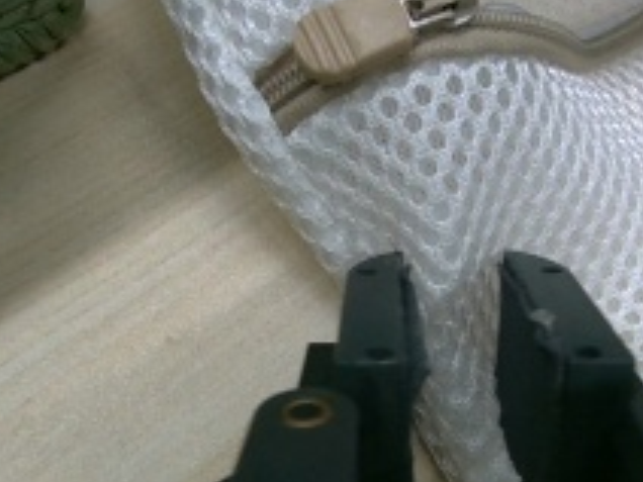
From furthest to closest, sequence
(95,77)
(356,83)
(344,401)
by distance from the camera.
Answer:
1. (95,77)
2. (356,83)
3. (344,401)

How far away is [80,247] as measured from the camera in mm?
117

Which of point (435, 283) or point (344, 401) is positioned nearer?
point (344, 401)

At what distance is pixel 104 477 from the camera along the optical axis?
0.104 m

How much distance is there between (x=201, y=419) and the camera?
107mm

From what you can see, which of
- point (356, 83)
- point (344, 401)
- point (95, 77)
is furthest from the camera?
point (95, 77)

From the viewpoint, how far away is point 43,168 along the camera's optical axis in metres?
0.122

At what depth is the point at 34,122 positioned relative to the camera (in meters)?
0.125

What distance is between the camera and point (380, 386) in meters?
0.067

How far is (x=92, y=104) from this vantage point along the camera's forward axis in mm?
126

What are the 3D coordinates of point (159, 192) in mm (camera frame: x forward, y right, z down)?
(121, -28, -8)

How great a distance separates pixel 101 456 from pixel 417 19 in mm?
82

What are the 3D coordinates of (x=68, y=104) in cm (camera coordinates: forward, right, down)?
(12.6, -4.5, -2.5)

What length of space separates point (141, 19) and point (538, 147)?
81 mm

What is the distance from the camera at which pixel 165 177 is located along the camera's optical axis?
12.2 cm

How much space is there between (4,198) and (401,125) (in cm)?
7.0

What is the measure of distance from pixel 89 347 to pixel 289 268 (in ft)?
0.114

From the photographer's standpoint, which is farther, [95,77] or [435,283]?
[95,77]

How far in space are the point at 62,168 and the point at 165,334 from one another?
3.6cm

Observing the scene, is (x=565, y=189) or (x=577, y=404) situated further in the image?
(x=565, y=189)

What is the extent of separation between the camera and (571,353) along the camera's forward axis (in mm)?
65

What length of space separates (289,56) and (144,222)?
4.1 cm

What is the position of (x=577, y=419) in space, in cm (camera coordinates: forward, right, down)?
(6.5, 2.7, 1.9)
